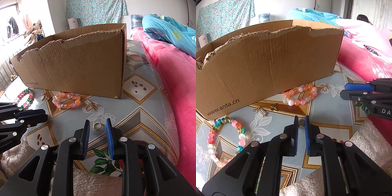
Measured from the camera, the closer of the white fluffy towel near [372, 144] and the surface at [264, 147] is the surface at [264, 147].
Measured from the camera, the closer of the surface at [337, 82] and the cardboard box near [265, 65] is the cardboard box near [265, 65].
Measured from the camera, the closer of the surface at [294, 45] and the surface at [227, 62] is the surface at [227, 62].
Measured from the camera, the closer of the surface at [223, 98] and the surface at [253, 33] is the surface at [253, 33].
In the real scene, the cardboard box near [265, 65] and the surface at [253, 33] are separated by 4.7 cm, point to point.
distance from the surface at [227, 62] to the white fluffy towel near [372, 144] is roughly 23.6 cm
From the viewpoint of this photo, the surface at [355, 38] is 39.1 cm away.
